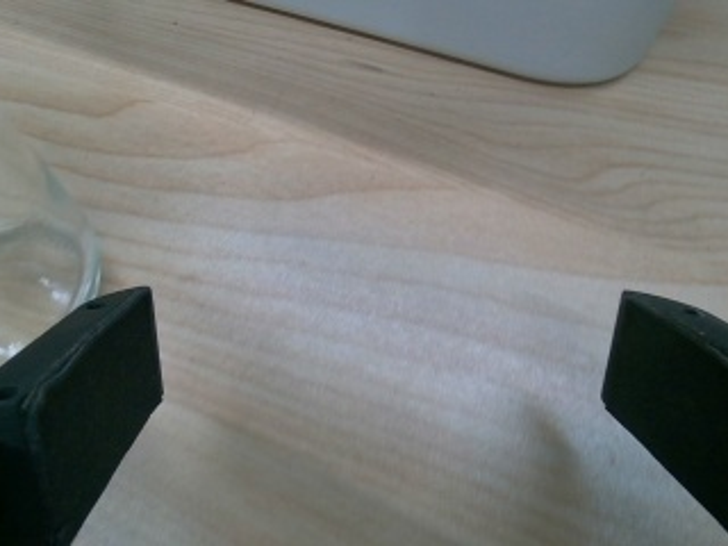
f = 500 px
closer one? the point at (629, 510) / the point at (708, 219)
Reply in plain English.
Between the point at (629, 510) and the point at (708, 219), the one closer to the camera is the point at (629, 510).

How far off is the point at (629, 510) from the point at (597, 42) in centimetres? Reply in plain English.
The distance separating the point at (597, 42) and the point at (629, 510) is roughly 12.5 centimetres.

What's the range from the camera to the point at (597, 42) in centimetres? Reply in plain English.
The point at (597, 42) has a depth from the camera of 14.8 centimetres.

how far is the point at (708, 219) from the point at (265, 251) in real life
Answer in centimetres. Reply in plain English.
Between the point at (265, 251) and the point at (708, 219), the distance is 12.0 centimetres.

